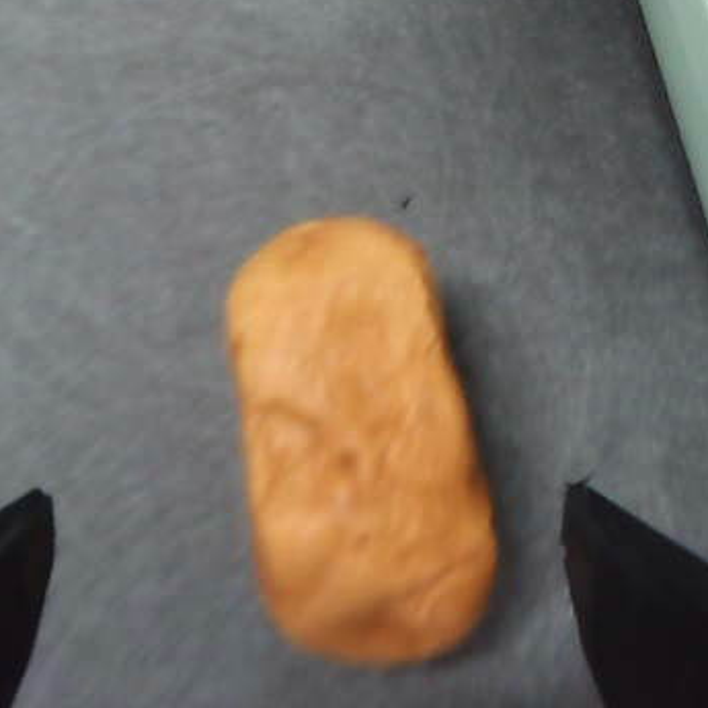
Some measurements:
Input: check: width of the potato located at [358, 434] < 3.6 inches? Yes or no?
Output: yes
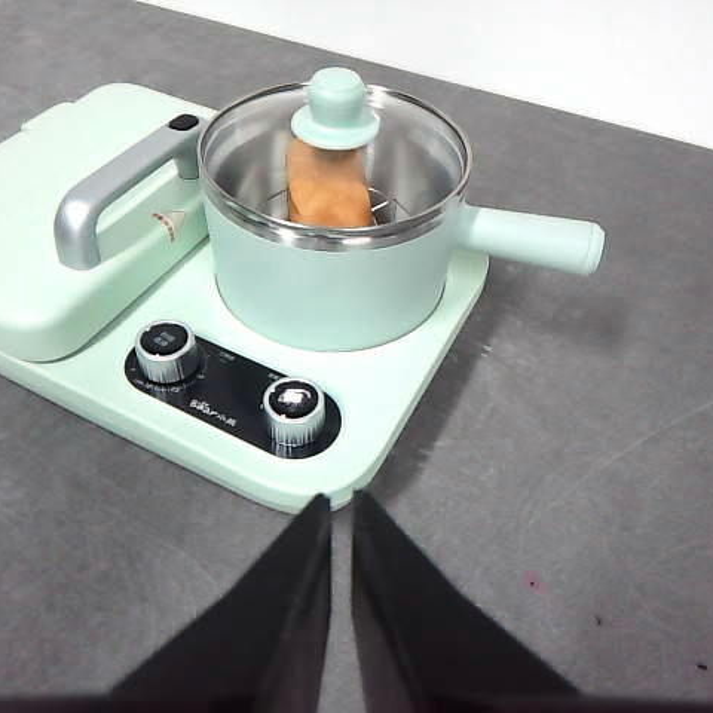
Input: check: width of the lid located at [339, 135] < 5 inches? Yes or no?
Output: yes
